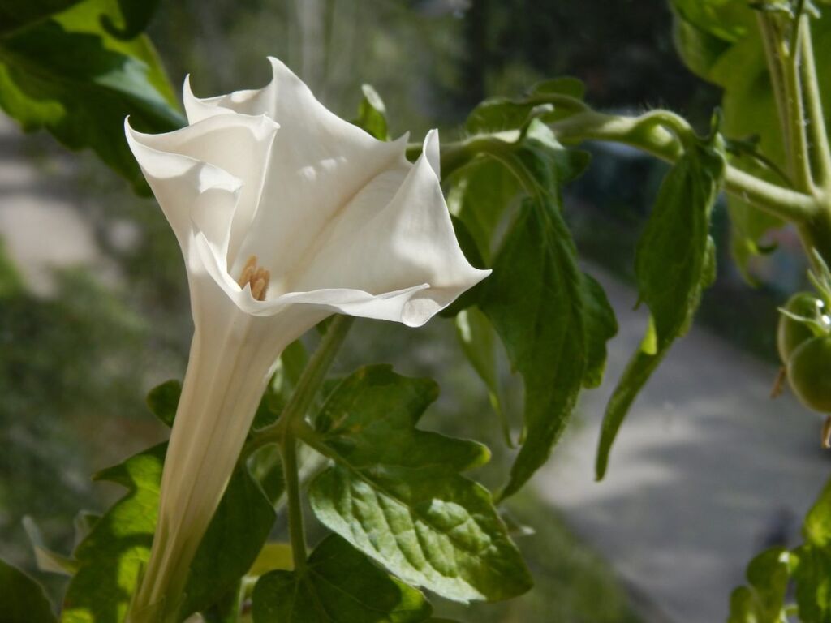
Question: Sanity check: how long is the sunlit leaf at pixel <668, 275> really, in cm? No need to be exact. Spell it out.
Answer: nine centimetres

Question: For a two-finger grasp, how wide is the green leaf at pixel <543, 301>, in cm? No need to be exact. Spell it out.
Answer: three centimetres

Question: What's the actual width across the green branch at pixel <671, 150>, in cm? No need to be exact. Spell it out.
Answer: one centimetre

